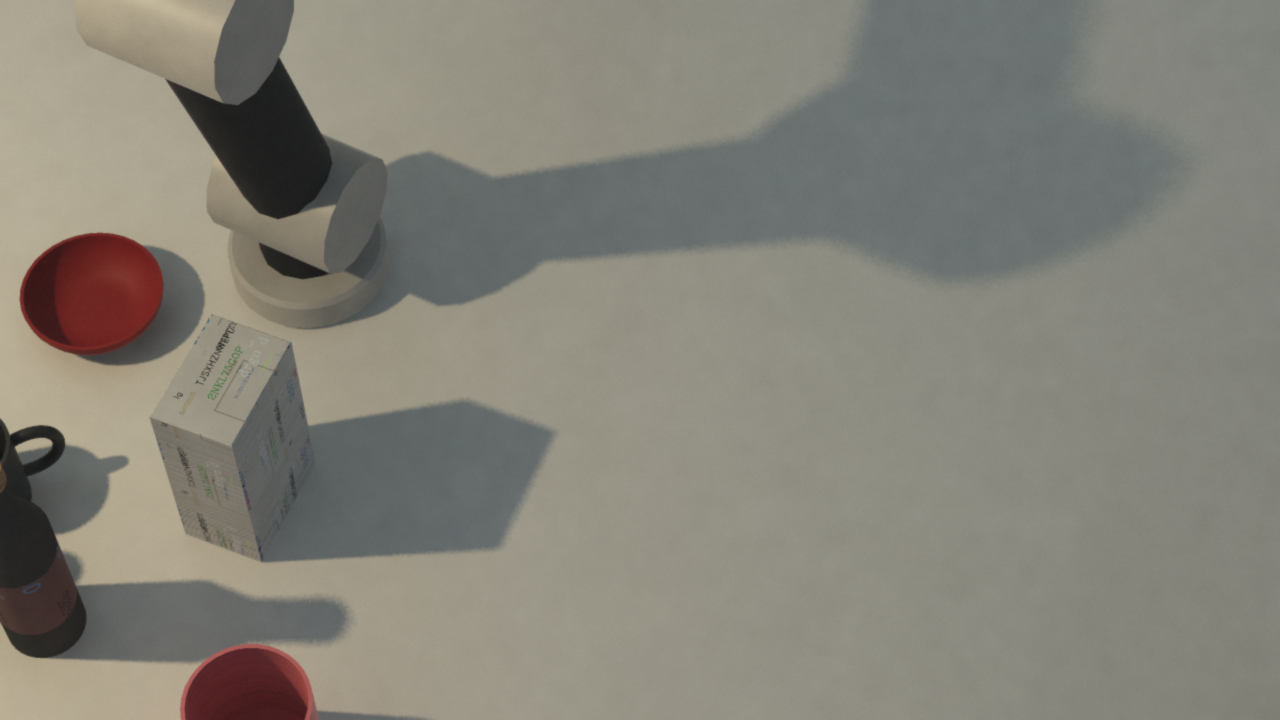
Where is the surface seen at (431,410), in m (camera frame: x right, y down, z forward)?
(-0.167, 0.041, 1.828)

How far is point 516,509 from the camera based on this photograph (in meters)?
1.78

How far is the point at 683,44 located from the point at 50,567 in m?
0.76

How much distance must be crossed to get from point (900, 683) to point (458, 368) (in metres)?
0.44

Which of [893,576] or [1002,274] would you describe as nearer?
[893,576]

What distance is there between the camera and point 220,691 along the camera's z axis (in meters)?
1.63

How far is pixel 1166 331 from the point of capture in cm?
188.5

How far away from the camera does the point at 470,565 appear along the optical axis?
175.4 centimetres

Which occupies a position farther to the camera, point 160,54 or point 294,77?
point 294,77

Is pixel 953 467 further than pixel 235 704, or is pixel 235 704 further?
pixel 953 467

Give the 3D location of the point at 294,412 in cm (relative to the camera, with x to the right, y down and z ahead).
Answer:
(-25.9, 3.9, 170.9)

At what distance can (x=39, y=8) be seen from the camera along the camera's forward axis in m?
2.05

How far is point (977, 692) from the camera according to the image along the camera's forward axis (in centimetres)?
170.6

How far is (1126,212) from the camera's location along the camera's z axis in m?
1.95

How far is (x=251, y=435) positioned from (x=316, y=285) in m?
0.24

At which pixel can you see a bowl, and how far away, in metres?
(92,293), 1.877 metres

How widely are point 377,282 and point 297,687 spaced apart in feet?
1.28

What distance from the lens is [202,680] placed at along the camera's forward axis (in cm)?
159.6
